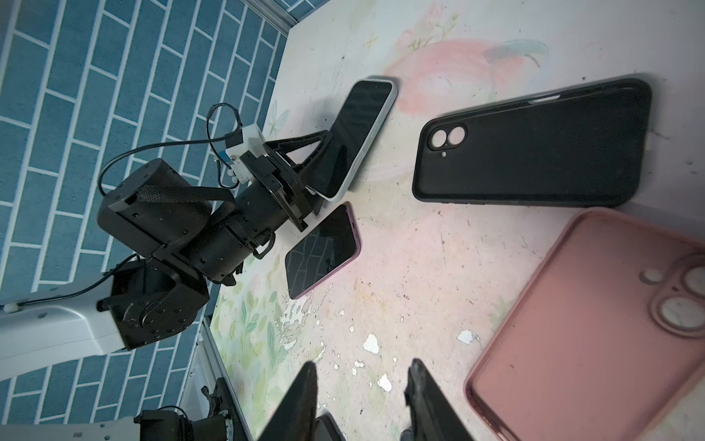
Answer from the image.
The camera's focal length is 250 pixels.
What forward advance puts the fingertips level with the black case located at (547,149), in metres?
That'd be 0.119m.
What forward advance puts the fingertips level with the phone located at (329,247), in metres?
That'd be 0.221m.
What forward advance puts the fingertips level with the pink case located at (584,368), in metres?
That'd be 0.034m.
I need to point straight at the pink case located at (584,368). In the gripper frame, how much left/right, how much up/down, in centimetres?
It's 13.6cm to the right and 4.7cm down in the gripper's frame.
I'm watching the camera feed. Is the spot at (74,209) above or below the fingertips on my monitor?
In the photo, the spot at (74,209) is above the fingertips.
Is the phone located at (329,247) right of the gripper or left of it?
Left, I think.
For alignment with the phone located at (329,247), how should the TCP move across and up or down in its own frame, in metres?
In the end effector's frame, pointing the fingers straight at the phone located at (329,247) calls for a shift of 0.035m to the left and 0.078m down.
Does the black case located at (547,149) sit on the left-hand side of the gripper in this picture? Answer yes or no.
no
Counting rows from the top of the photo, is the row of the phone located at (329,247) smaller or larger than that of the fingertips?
The row number is smaller for the phone located at (329,247).
